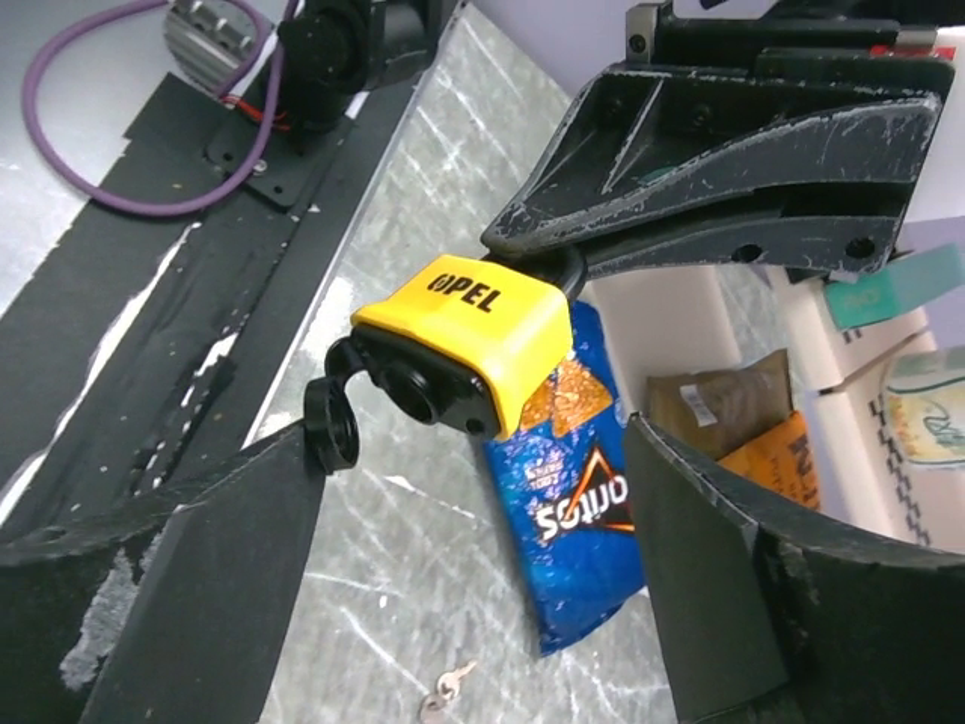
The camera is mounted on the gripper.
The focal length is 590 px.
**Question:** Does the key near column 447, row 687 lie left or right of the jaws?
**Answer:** Left!

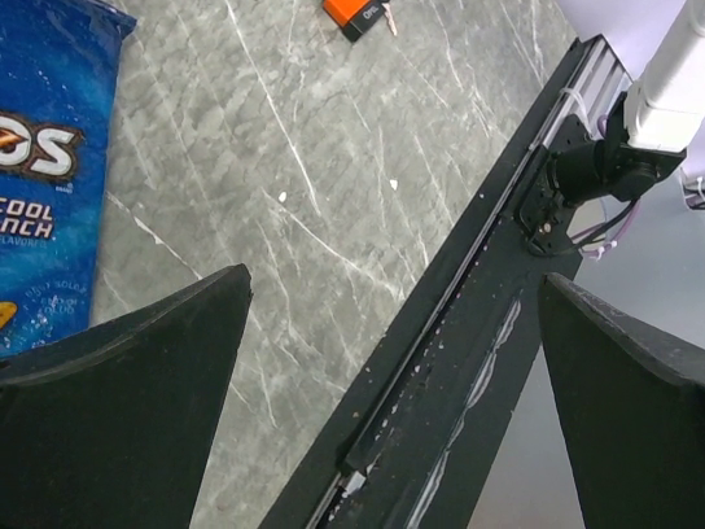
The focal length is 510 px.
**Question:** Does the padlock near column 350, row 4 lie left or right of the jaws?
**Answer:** Left!

